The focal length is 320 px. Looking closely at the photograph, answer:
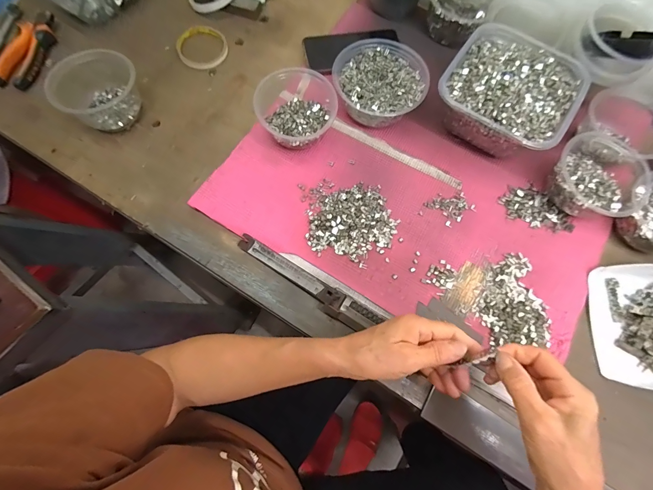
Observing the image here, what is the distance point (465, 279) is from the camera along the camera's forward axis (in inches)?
16.79

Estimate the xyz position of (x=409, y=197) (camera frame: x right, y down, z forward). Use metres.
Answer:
(0.120, -0.068, 0.463)

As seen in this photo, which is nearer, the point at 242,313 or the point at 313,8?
the point at 313,8

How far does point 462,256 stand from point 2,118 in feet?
2.432

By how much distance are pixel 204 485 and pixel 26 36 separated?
0.684m

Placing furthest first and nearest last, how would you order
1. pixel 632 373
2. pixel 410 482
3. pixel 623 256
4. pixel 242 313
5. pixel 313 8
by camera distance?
pixel 242 313
pixel 313 8
pixel 410 482
pixel 623 256
pixel 632 373

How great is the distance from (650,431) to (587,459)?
0.243 metres

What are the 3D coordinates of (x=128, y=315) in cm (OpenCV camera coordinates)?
(-38.1, 13.6, 62.2)

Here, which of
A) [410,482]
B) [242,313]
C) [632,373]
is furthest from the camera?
[242,313]

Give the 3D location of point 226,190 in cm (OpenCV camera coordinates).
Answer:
(-14.0, -7.6, 45.2)

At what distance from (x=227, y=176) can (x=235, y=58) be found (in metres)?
0.234

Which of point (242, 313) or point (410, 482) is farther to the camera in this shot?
point (242, 313)

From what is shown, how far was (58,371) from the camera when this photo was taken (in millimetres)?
283

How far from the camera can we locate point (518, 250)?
440 mm

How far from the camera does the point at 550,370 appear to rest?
276 millimetres

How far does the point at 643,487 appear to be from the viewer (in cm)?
36.7

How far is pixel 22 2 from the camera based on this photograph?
1.822 ft

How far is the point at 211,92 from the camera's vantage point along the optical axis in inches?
20.46

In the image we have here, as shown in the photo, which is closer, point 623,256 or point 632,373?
point 632,373

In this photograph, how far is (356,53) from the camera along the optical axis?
0.478m

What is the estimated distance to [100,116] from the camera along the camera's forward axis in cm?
46.1

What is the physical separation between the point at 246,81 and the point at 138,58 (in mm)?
235

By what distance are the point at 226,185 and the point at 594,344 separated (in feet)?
1.742
